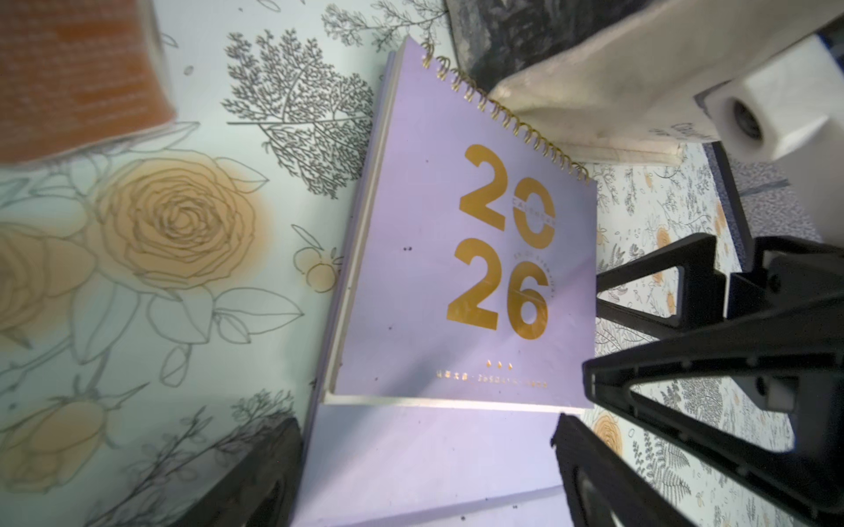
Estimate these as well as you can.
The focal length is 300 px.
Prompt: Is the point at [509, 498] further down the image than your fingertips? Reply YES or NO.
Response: YES.

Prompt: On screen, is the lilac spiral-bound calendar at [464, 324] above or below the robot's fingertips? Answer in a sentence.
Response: In the 2D image, the lilac spiral-bound calendar at [464, 324] is above the robot's fingertips.

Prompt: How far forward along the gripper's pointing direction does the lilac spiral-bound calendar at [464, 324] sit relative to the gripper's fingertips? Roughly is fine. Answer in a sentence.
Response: Measured along the approach axis, the fingertips are short of the lilac spiral-bound calendar by 4 centimeters.

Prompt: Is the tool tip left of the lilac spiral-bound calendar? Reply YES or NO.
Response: YES

